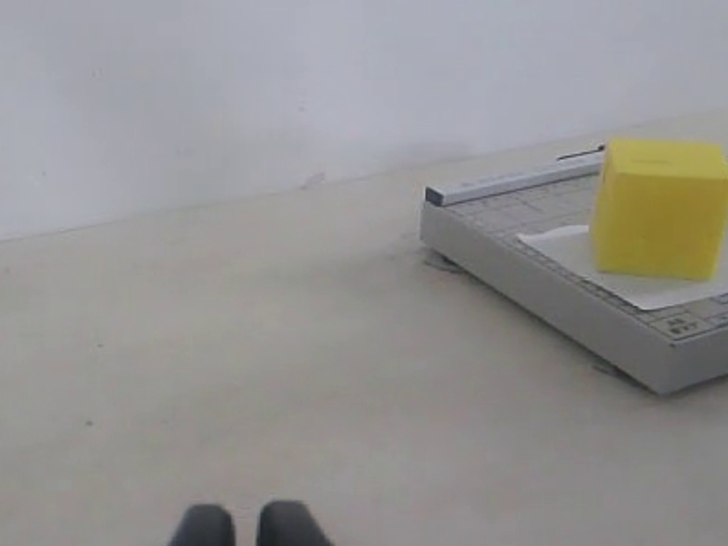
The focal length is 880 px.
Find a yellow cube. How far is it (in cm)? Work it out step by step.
Pixel: (668, 191)
Edges: (657, 274), (669, 141)
Size in the image = sqrt((669 - 657)**2 + (274 - 141)**2) = 134 px
Physical size ~ 7.9 cm
Depth = focal length * physical size / size in the image = 880 * 7.9 / 134 = 51.9 cm
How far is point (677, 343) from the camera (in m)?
0.447
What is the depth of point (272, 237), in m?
0.657
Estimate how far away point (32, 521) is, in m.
0.398
